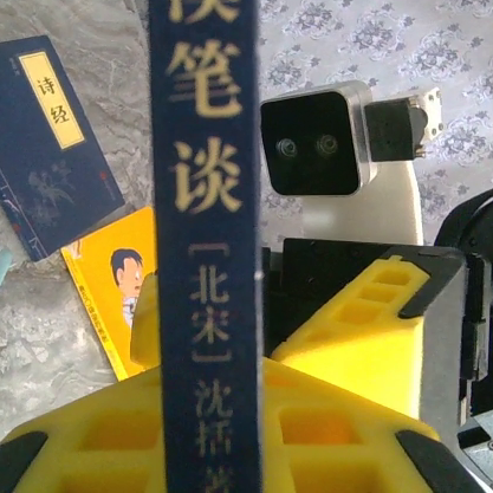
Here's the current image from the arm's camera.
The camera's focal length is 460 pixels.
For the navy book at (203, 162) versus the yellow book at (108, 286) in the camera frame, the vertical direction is up.
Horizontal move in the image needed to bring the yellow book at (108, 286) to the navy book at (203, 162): right.
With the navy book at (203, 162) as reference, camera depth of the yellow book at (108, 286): farther.
